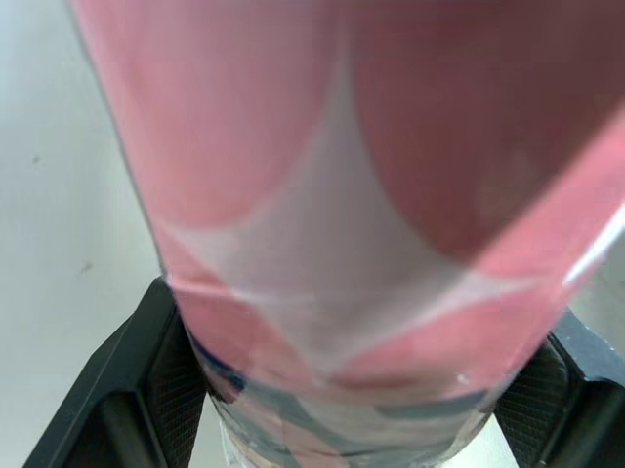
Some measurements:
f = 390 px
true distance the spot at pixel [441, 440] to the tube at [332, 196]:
1.9 inches
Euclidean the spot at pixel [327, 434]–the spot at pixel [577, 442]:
1.6 inches
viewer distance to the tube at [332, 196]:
2.4 inches
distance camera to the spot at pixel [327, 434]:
2.4 inches
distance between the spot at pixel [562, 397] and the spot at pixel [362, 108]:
2.3 inches
